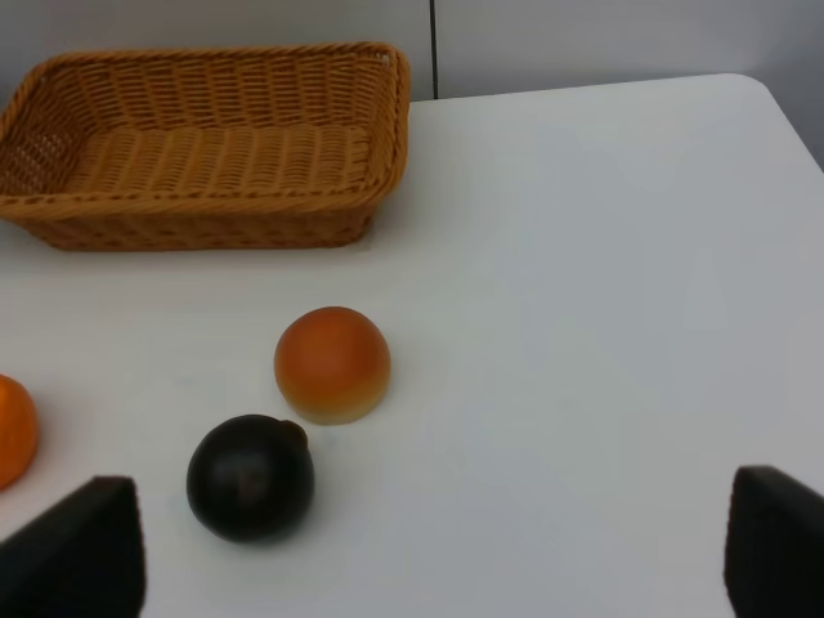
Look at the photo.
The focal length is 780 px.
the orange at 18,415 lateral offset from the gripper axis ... left 204 millimeters
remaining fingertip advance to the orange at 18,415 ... 273 millimeters
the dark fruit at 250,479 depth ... 370 millimeters
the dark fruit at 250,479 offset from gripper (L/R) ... left 73 millimeters
